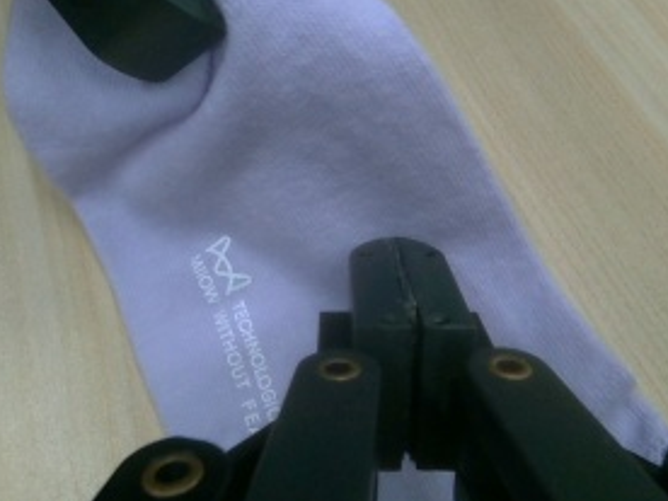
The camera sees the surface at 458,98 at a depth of 136 mm.
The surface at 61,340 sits 114 mm from the camera.
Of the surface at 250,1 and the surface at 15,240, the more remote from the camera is the surface at 15,240.
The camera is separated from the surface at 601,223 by 123 mm.
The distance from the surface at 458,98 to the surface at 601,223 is 47 mm.
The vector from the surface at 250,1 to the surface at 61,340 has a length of 82 mm.
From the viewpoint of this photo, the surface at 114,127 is 111 mm away.
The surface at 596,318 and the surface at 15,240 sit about 133 mm from each other.
